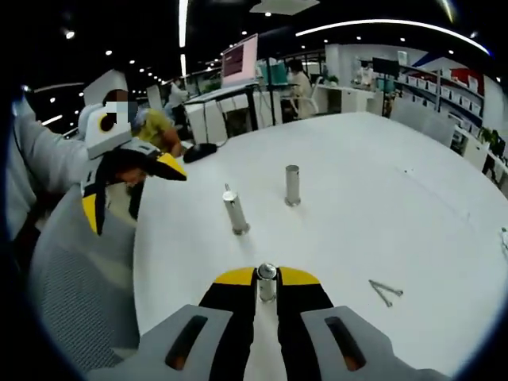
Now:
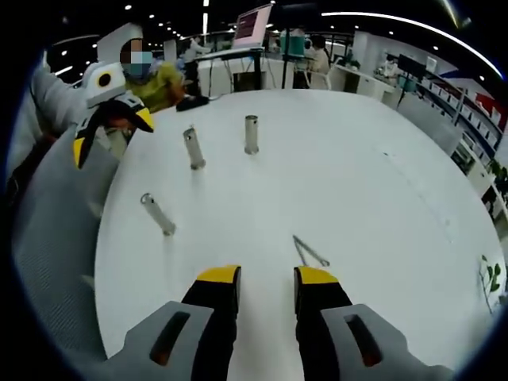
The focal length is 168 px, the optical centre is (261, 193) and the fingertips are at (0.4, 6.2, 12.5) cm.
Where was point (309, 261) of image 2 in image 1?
[387, 297]
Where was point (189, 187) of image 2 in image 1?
[240, 257]
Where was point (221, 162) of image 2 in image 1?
[265, 220]
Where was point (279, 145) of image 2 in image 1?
[315, 189]
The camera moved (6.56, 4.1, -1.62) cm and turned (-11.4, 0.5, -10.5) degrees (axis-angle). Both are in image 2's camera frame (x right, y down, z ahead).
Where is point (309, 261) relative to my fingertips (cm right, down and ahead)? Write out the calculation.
Match in image 1: (387, 297)
Lens distortion: too large to triangulate
Estimated depth ≈ 16.2 cm
Right of the camera ≈ 5.0 cm
Down from the camera ≈ 7.2 cm
Offset = (right, down, depth) − fingertips = (5.0, 7.2, 16.2) − (0.4, 6.2, 12.5) = (4.6, 1.0, 3.7) cm
Between the fingers? no
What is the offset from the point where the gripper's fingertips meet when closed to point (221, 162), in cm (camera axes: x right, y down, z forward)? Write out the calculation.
Match in image 1: (265, 220)
Lens distortion: small
Corrected for the turn = (265, 220) rotated by (11.4, -0.5, 10.5) degrees = (262, 187)
Shift in x = 262 − 221 = 41 px
Pixels from centre = 262 − 261 = 1 px
Depth = (focal length × move right − pixels from centre × move ahead) ÷ shift = (168 × 6.56 − 1 × (-1.62)) ÷ 41 = (1102.08 − (-1.62)) ÷ 41 = 1103.7 ÷ 41 = 26.9 cm
Right of the camera ≈ -6.5 cm
Down from the camera ≈ -5.1 cm
Offset = (right, down, depth) − fingertips = (-6.5, -5.1, 26.9) − (0.4, 6.2, 12.5) = (-6.9, -11.3, 14.4) cm
Between the fingers? no
